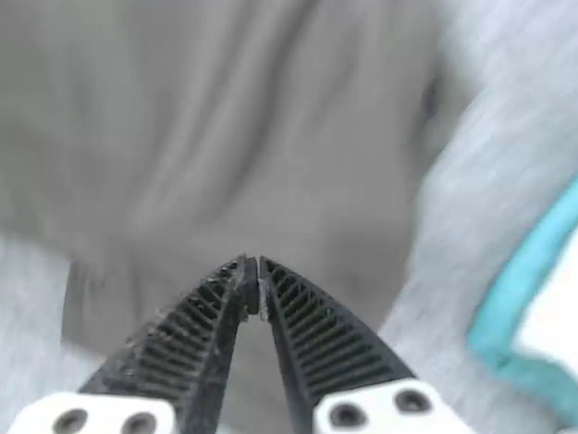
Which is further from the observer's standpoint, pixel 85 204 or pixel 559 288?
pixel 85 204

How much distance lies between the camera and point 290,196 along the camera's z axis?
18.4 cm

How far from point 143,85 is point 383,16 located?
10.1 centimetres

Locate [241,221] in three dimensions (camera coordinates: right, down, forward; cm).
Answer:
(-2.1, 0.2, 18.5)

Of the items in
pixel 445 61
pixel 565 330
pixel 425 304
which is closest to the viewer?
pixel 565 330

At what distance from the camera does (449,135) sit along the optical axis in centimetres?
18.3

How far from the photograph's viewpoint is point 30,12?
16.2 centimetres

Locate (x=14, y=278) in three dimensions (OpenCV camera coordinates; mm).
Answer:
(-120, 27, 183)

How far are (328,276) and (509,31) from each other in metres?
0.129

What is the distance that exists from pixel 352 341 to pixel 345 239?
0.096 m

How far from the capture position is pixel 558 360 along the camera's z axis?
0.151 metres

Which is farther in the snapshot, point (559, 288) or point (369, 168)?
point (369, 168)

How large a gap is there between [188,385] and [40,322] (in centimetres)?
14.0

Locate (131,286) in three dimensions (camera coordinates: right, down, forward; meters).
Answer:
(-0.070, 0.031, 0.187)

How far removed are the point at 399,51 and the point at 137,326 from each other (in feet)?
0.542

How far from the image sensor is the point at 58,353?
191mm

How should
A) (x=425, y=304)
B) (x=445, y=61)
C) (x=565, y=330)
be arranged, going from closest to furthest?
(x=565, y=330) < (x=445, y=61) < (x=425, y=304)

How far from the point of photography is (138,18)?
0.166 metres

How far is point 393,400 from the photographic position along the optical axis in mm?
78

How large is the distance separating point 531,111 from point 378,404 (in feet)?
0.524

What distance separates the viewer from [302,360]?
0.091m

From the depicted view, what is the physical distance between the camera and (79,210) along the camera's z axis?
0.588 ft
